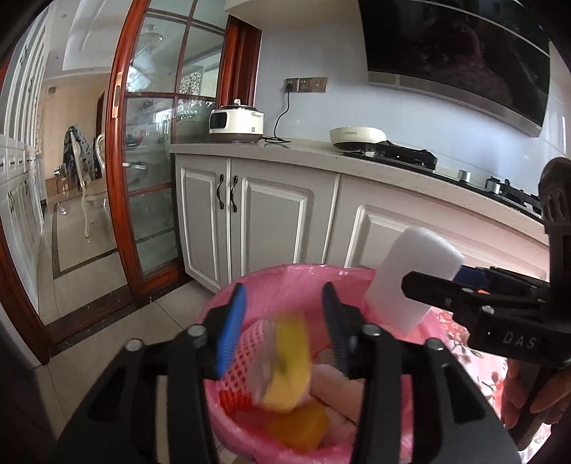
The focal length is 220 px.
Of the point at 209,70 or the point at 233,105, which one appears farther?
the point at 209,70

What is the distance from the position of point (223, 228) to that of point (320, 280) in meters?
0.621

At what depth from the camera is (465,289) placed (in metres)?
0.091

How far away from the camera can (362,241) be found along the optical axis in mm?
551

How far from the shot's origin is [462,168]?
73.2 cm

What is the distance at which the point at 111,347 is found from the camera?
2.236 feet

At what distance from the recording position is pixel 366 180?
0.488 meters

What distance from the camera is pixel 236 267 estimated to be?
0.865m

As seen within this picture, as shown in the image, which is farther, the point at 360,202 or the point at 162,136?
the point at 162,136

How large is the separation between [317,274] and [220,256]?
0.699 m

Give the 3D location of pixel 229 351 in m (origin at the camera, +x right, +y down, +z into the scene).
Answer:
(-0.024, 0.051, 0.086)

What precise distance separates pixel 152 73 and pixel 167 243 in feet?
3.203

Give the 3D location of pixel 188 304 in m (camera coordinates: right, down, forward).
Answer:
(-0.524, 0.376, 1.073)

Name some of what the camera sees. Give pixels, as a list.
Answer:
- yellow sponge (287,364)
- pink bin (221,421)

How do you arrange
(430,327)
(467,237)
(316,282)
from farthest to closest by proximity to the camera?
(467,237) → (316,282) → (430,327)

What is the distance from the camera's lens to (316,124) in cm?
105.9

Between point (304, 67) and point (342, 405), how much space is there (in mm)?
1362

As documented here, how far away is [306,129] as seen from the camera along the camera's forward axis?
110.0cm
